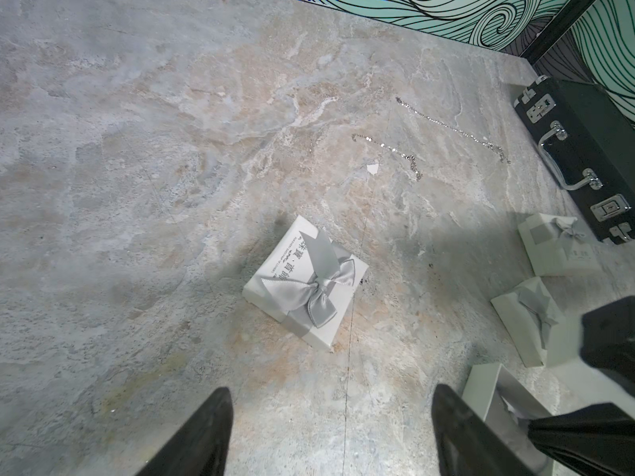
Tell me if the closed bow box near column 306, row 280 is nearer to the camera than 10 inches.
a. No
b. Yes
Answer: b.
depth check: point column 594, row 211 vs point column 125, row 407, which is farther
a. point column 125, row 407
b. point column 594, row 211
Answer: b.
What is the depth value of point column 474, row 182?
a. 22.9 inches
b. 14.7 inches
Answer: b.
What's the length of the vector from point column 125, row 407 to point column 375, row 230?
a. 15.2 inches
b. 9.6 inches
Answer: b.
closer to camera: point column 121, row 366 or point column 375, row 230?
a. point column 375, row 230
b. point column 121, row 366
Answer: b.
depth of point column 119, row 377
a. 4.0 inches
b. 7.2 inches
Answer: b.
